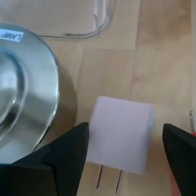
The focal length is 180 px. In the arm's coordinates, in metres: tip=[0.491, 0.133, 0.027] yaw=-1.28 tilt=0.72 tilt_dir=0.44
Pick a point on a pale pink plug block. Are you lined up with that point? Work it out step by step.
Pale pink plug block: at (120, 133)
Spot straight below the gripper: (125, 130)
Gap right in the picture: about -0.002 m
Gap up in the picture: about -0.001 m
Picture right, in the arm's axes = (cos(yaw), sin(yaw)) = (cos(-1.28), sin(-1.28)) = (0.287, -0.958)
Picture up, in the arm's axes = (-sin(yaw), cos(yaw)) = (0.958, 0.287)
Move = gap right * picture right + gap up * picture up = -0.002 * (0.287, -0.958) + (-0.001) * (0.958, 0.287) = (-0.002, 0.002) m
Target = tip + move = (0.491, 0.133) + (-0.002, 0.002) = (0.489, 0.135) m
Length of the move = sqrt((-0.002)^2 + 0.002^2) = 0.003 m
Lined up (within 0.02 m)? 0.003 < 0.02, so yes
